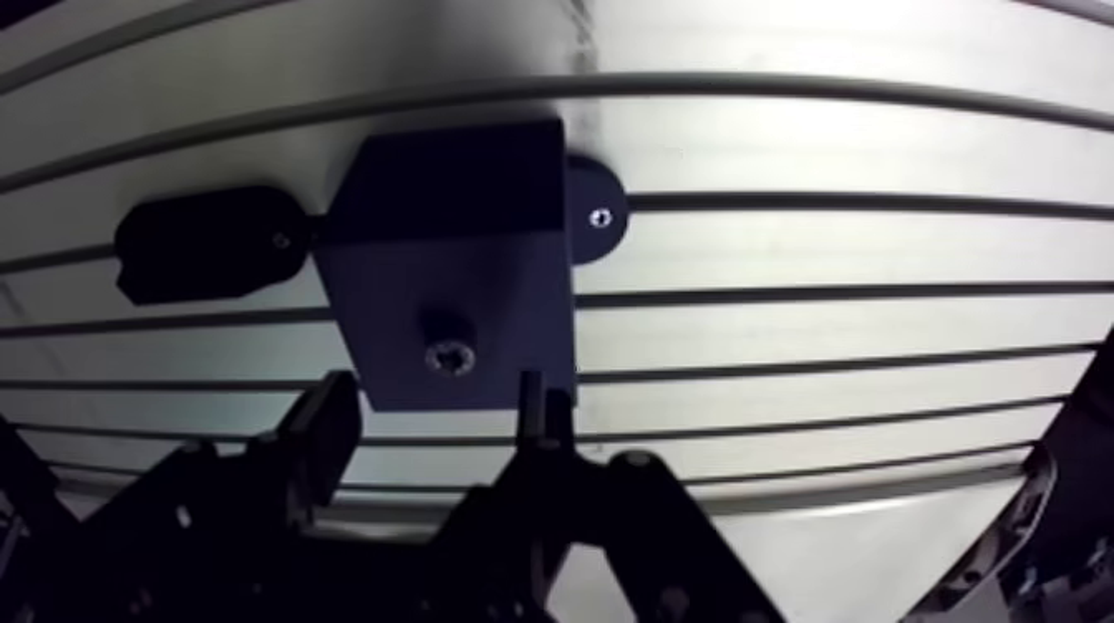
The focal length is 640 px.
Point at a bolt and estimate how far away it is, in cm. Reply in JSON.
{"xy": [450, 355], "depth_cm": 19.8}
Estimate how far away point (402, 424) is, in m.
0.343
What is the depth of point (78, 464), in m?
0.404
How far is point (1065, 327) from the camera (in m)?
0.282
